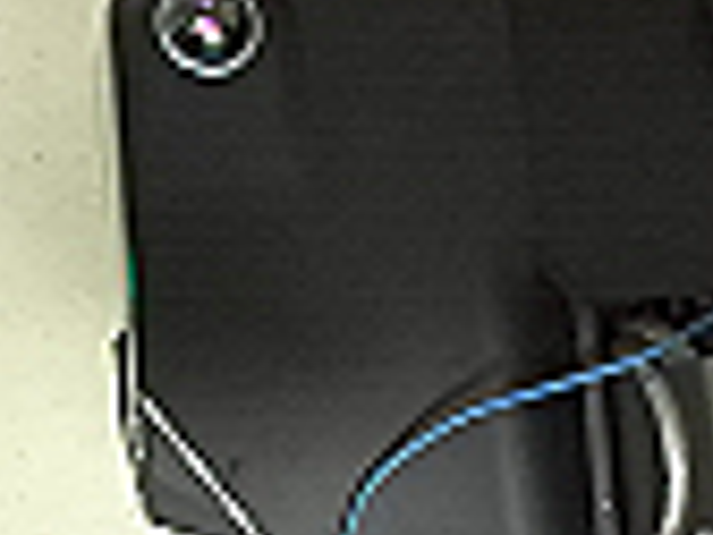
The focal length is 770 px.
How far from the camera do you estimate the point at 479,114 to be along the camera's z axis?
1.443 ft

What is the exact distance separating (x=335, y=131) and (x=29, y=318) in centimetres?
38.4

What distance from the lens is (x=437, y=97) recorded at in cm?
44.0

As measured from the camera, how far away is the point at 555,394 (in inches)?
14.98

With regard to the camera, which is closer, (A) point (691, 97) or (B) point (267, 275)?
(B) point (267, 275)

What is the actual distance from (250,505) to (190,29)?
247 mm

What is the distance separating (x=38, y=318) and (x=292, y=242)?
0.360 metres

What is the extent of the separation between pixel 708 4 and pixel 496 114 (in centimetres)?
21.6

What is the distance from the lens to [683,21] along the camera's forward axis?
52.6cm

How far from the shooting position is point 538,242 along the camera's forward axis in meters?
0.422

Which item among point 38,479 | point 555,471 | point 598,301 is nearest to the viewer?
point 555,471

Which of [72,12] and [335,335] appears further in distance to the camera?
[72,12]

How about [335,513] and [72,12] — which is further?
[72,12]

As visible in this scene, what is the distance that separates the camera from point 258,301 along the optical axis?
40.9 centimetres

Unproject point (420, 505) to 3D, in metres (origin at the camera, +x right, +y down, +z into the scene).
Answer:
(0.033, 0.121, 0.387)

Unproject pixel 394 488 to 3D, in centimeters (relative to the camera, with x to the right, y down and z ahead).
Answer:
(2.0, 11.2, 38.8)

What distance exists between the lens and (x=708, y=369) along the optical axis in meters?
0.316

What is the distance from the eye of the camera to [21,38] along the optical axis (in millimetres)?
702

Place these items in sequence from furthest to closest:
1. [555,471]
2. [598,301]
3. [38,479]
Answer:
[38,479]
[598,301]
[555,471]

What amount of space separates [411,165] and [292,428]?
0.157 metres

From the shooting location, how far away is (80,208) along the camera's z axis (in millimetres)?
696

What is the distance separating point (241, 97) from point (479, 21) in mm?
146

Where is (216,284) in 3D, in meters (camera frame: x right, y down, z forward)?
(-0.072, 0.009, 0.409)
